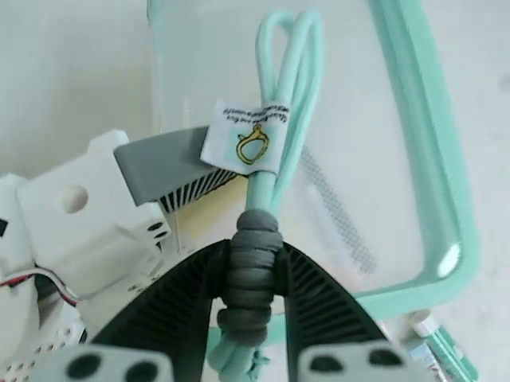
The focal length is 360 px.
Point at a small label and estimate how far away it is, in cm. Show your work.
Position in the image: (245, 139)
Endpoints: (209, 127), (284, 143)
Apparent size = √((284 − 209)² + (143 − 127)²) = 77 px
True size ≈ 3.2 cm
Distance from the camera = focal length × true size / apparent size = 360 × 3.2 / 77 = 15.0 cm
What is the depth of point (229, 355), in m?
0.126
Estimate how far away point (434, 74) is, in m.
0.324
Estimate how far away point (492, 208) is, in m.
0.312
